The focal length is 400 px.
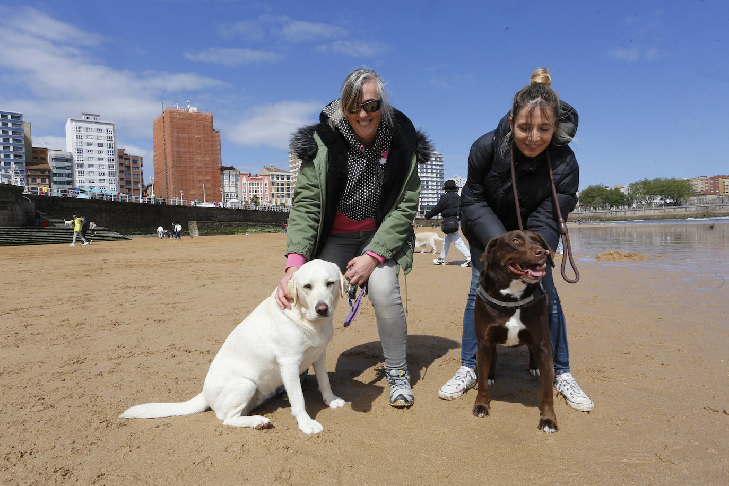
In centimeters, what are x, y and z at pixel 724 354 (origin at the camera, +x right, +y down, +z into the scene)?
(339, 105, 375)

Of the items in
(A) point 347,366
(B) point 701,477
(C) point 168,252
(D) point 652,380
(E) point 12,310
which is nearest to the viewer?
(B) point 701,477

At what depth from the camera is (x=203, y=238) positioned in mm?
37656

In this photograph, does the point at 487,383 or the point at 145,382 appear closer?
the point at 487,383

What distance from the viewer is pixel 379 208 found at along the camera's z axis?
11.3 feet

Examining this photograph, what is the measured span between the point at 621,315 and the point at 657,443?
355 centimetres

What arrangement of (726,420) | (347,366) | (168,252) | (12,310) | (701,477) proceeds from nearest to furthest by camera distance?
1. (701,477)
2. (726,420)
3. (347,366)
4. (12,310)
5. (168,252)

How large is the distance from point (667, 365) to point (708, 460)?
1620mm

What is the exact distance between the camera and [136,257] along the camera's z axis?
16875 mm

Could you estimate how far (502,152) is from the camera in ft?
9.88

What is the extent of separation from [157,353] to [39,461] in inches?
79.8

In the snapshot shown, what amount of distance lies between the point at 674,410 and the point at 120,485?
346 centimetres

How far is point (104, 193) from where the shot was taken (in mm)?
42656

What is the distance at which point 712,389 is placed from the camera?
3.03 m

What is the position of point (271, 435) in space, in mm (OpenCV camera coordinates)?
(-599, 1247, 2576)

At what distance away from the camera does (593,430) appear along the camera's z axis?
257 centimetres

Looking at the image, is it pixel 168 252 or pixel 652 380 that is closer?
pixel 652 380

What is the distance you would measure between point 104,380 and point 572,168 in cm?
434

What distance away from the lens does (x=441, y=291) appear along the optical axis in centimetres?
793

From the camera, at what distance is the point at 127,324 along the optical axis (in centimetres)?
556

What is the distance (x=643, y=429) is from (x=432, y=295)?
16.4ft

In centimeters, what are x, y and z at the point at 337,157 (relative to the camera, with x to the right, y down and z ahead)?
(-21, -68, 318)

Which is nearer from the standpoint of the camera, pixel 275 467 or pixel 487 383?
pixel 275 467
